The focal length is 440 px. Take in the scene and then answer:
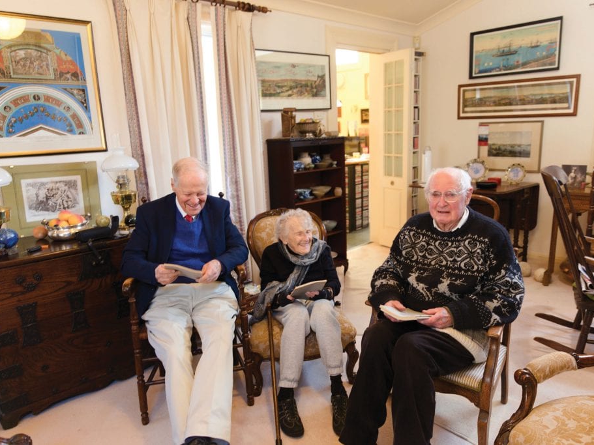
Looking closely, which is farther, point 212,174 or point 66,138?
point 212,174

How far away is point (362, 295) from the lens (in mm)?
3743

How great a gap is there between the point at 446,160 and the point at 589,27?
1.77m

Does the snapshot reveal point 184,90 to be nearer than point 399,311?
No

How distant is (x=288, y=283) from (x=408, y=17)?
3686mm

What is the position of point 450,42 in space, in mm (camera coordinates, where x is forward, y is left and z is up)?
(4714, -1666, 1947)

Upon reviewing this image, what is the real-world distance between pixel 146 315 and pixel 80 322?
481 millimetres

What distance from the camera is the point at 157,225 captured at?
2.31 meters

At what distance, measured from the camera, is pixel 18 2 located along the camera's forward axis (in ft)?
8.14

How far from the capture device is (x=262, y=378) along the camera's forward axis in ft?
7.87

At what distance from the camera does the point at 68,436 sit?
2162 mm

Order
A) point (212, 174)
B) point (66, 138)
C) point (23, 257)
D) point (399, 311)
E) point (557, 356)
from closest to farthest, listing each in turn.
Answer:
point (557, 356)
point (399, 311)
point (23, 257)
point (66, 138)
point (212, 174)

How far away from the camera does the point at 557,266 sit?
4.21 m

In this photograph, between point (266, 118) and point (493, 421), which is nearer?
point (493, 421)

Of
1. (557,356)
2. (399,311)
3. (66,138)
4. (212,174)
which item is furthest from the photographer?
(212,174)

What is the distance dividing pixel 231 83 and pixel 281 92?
601 millimetres

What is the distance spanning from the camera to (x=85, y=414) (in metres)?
2.33

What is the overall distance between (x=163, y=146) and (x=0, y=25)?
1.08 m

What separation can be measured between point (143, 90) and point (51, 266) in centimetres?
129

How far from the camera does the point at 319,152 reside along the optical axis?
418 centimetres

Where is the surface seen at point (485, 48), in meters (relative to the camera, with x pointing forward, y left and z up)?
(4.44, -1.92, 1.78)

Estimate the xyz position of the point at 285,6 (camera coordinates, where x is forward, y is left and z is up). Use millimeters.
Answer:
(3729, 93, 1840)

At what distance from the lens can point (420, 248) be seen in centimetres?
201
